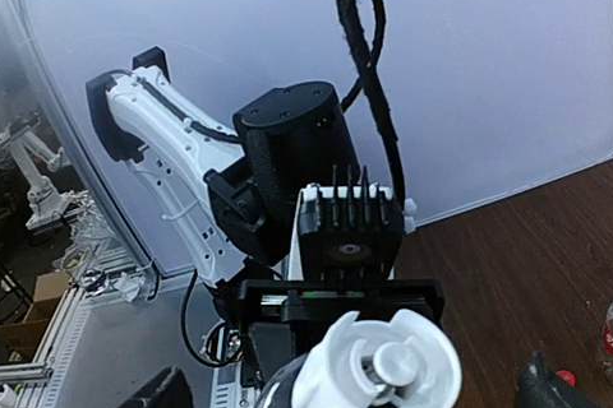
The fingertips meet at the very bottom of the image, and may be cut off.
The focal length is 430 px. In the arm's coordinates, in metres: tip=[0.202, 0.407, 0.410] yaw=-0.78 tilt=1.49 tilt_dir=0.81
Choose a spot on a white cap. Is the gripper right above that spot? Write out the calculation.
White cap: at (376, 386)
Going straight down, the gripper lands at: (354, 396)
Offset right in the image ≈ 0.007 m
Offset up in the image ≈ -0.006 m, after correcting for the viewing angle (in raw pixels, the point is above the landing spot)
Image right, in the arm's axes = (cos(yaw), sin(yaw)) = (cos(-0.78), sin(-0.78)) = (0.711, -0.703)
Image up, in the arm's axes = (-sin(yaw), cos(yaw)) = (0.703, 0.711)
Move = offset right * image right + offset up * image up = 0.007 * (0.711, -0.703) + (-0.006) * (0.703, 0.711) = (0.001, -0.009) m
Goal = tip + move = (0.202, 0.407) + (0.001, -0.009) = (0.203, 0.398) m
Distance to move = sqrt(0.001^2 + (-0.009)^2) = 0.009 m
Lined up (within 0.02 m)? 0.009 < 0.02, so yes
